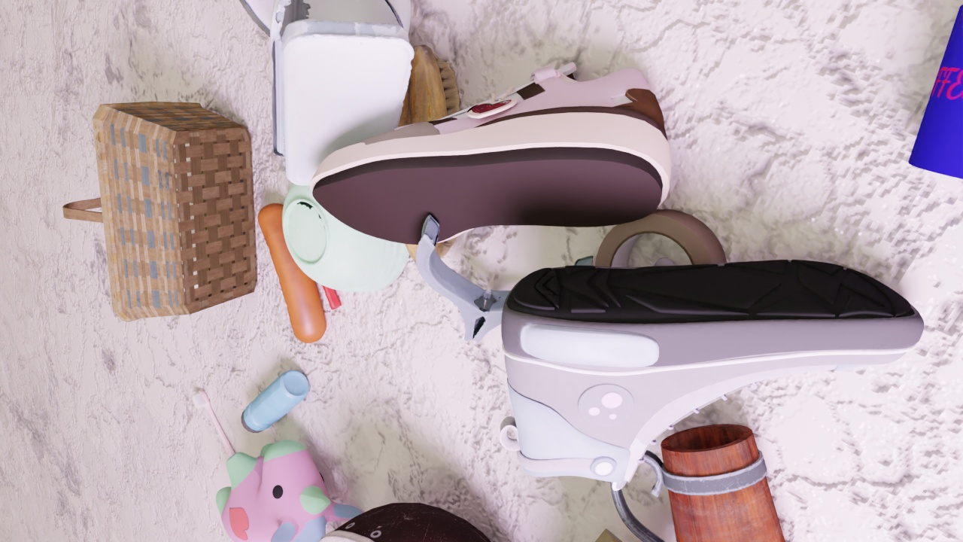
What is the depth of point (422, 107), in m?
0.606
